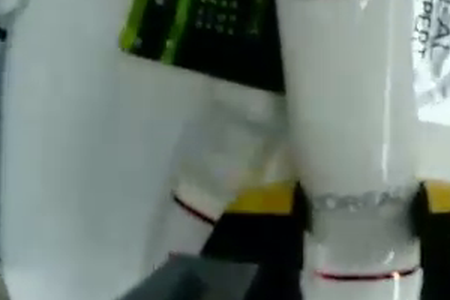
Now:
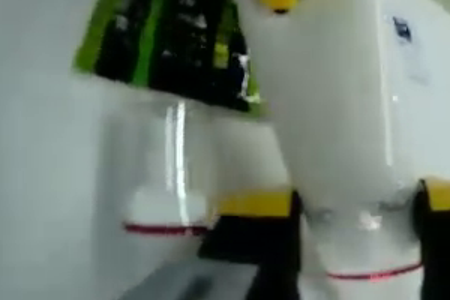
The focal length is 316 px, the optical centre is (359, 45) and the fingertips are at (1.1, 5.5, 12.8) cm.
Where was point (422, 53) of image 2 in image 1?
out of view
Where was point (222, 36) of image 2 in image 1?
out of view
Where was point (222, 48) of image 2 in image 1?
[258, 13]
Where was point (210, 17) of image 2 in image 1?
out of view
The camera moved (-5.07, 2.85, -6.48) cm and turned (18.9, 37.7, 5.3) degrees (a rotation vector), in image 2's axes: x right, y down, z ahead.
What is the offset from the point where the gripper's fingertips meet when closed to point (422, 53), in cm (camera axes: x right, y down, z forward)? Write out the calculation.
In image 1: out of view, so can't triangulate
Depth by eye ≈ 27.9 cm
Right of the camera = (x - centre x) · depth / focal length = (422 - 359) · 27.9 / 316 = 5.6 cm
Down from the camera = (y - centre y) · depth / focal length = (53 - 45) · 27.9 / 316 = 0.7 cm
From the fingertips = (right, down, depth) - fingertips = (5.6, 0.7, 27.9) - (1.1, 5.5, 12.8) = (4.5, -4.8, 15.1) cm
Would closing now pinch that exact spot? no
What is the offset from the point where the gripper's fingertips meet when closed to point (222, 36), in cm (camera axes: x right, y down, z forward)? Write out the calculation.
In image 1: out of view, so can't triangulate
Depth by eye ≈ 14.2 cm
Right of the camera ≈ -6.6 cm
Down from the camera ≈ -0.4 cm
From the fingertips = (right, down, depth) - fingertips = (-6.6, -0.4, 14.2) - (1.1, 5.5, 12.8) = (-7.7, -5.9, 1.4) cm
Would closing now pinch that exact spot? no
